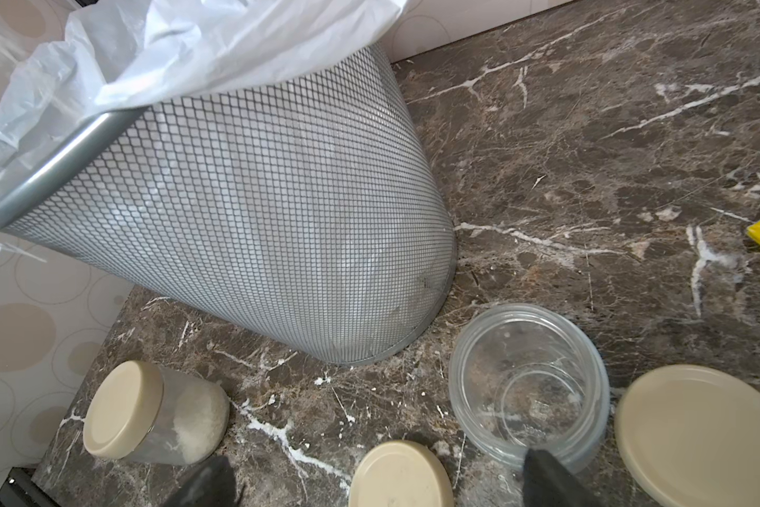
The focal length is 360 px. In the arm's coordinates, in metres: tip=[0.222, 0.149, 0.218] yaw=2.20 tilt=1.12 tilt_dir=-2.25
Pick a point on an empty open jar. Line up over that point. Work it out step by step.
Empty open jar: at (527, 388)
Spot straight below the gripper: (523, 504)
Offset right in the picture ~ 0.019 m
Offset up in the picture ~ 0.072 m
Picture right, in the arm's axes = (cos(yaw), sin(yaw)) = (cos(2.20), sin(2.20)) = (-0.589, 0.808)
Picture up, in the arm's axes = (-sin(yaw), cos(yaw)) = (-0.808, -0.589)
Move = offset right * picture right + offset up * picture up = 0.019 * (-0.589, 0.808) + 0.072 * (-0.808, -0.589) = (-0.069, -0.027) m
Goal = tip + move = (0.222, 0.149) + (-0.069, -0.027) = (0.153, 0.122) m
Distance to move = sqrt((-0.069)**2 + (-0.027)**2) = 0.074 m
Already lined up (within 0.02 m)? 0.074 >= 0.02, so no
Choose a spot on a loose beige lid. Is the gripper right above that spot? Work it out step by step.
Loose beige lid: at (401, 505)
Spot straight below the gripper: (523, 504)
Offset right in the picture ~ -0.084 m
Offset up in the picture ~ 0.000 m
Picture right, in the arm's axes = (cos(yaw), sin(yaw)) = (cos(2.20), sin(2.20)) = (-0.589, 0.808)
Picture up, in the arm's axes = (-sin(yaw), cos(yaw)) = (-0.808, -0.589)
Move = offset right * picture right + offset up * picture up = -0.084 * (-0.589, 0.808) + 0.000 * (-0.808, -0.589) = (0.049, -0.068) m
Goal = tip + move = (0.222, 0.149) + (0.049, -0.068) = (0.271, 0.081) m
Distance to move = sqrt(0.049**2 + (-0.068)**2) = 0.084 m
Lined up (within 0.02 m)? 0.084 >= 0.02, so no
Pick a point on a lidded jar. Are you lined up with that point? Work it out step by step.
Lidded jar: at (153, 421)
Spot straight below the gripper: (523, 504)
Offset right in the picture ~ -0.300 m
Offset up in the picture ~ 0.062 m
Picture right, in the arm's axes = (cos(yaw), sin(yaw)) = (cos(2.20), sin(2.20)) = (-0.589, 0.808)
Picture up, in the arm's axes = (-sin(yaw), cos(yaw)) = (-0.808, -0.589)
Move = offset right * picture right + offset up * picture up = -0.300 * (-0.589, 0.808) + 0.062 * (-0.808, -0.589) = (0.127, -0.279) m
Goal = tip + move = (0.222, 0.149) + (0.127, -0.279) = (0.349, -0.130) m
Distance to move = sqrt(0.127**2 + (-0.279)**2) = 0.307 m
Lined up (within 0.02 m)? 0.307 >= 0.02, so no
